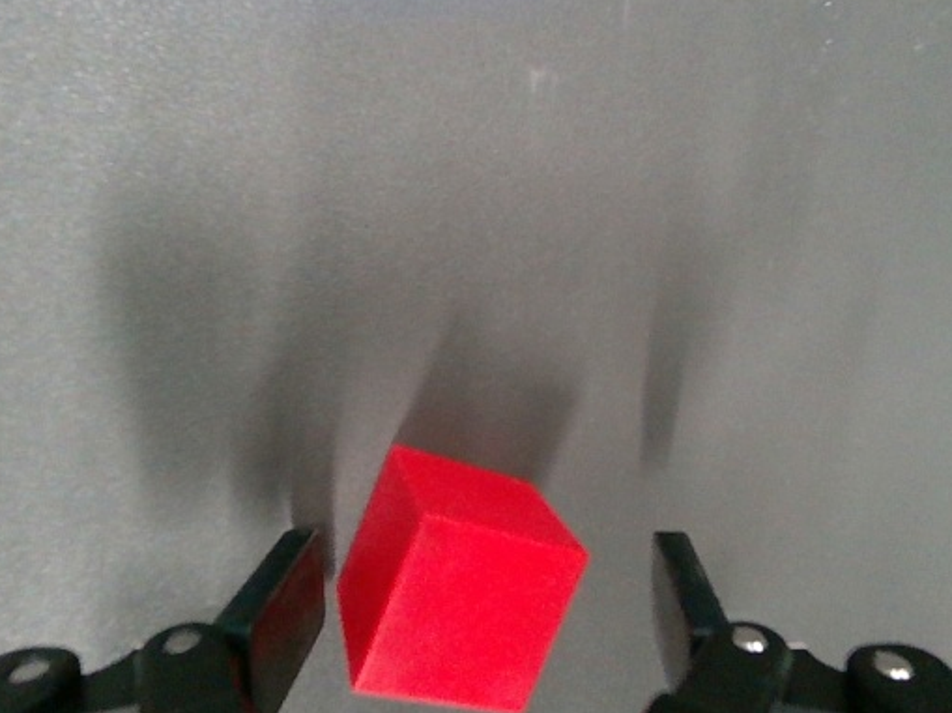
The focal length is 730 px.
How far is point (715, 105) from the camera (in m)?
0.165
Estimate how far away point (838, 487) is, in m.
0.197
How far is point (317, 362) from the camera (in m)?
0.147
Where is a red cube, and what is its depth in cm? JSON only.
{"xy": [459, 592], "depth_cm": 12.2}
